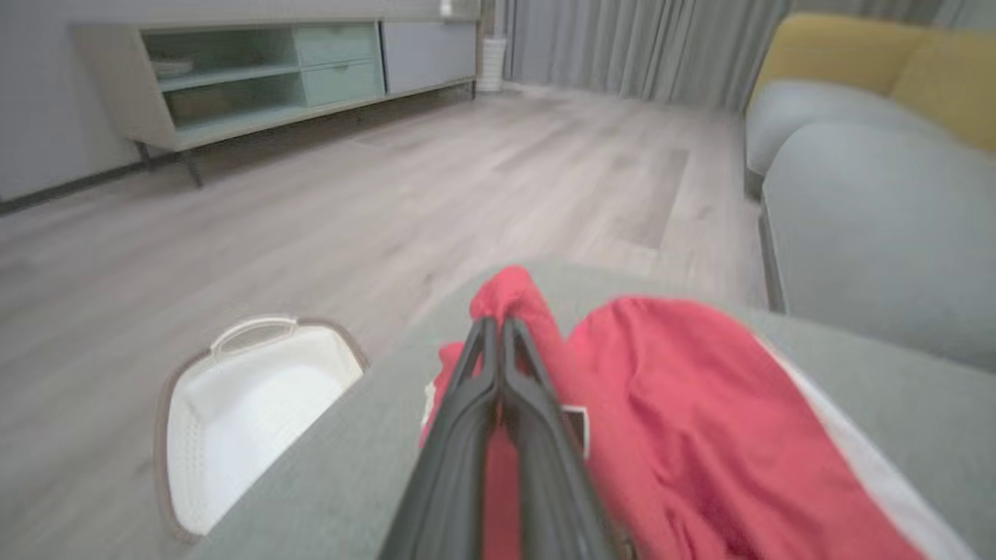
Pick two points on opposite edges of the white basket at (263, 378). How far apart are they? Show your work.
True span ~ 28.3 cm
Opposite edges: (157, 487), (321, 319)
Span in pixels = sqrt((321 - 157)**2 + (487 - 319)**2) = 235 px
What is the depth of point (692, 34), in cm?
274.7
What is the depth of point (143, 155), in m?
1.388
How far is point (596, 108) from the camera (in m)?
2.646
